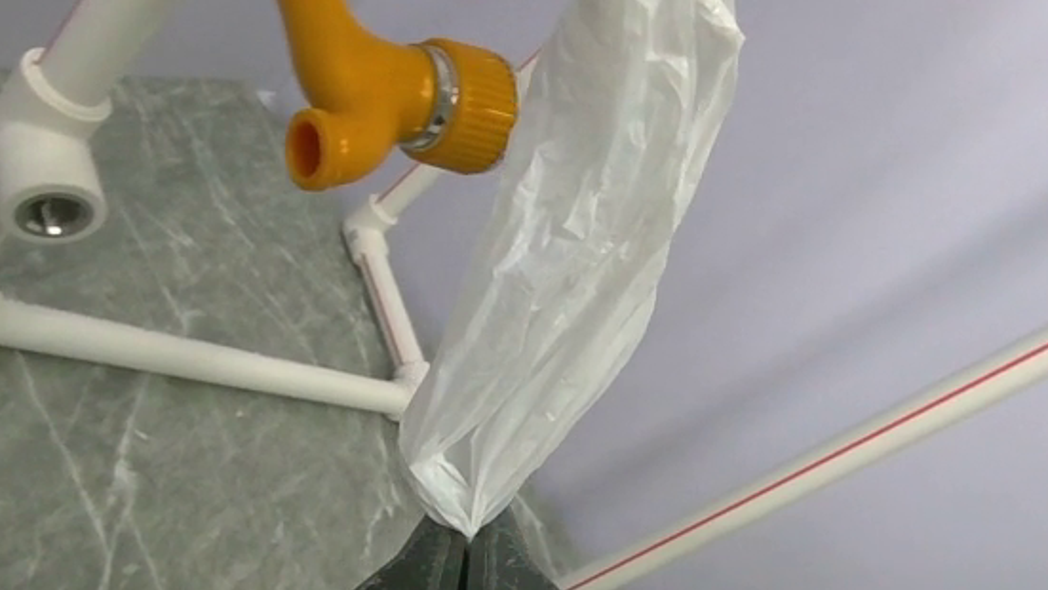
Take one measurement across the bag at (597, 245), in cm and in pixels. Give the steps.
Real size ≈ 2.8 cm
Edge pixels: (495, 207), (664, 270)
Size in the image = √((664 − 495)² + (270 − 207)²) = 180 px
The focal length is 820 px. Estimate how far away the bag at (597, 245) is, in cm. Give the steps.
Distance from the camera = focal length × real size / size in the image = 820 × 2.8 / 180 = 12.8 cm
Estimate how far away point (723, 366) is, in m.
0.738
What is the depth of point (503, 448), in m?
0.129
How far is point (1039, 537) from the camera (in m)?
0.691
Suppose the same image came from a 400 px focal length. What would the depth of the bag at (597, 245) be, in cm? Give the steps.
Distance from the camera = focal length × real size / size in the image = 400 × 2.8 / 180 = 6.2 cm
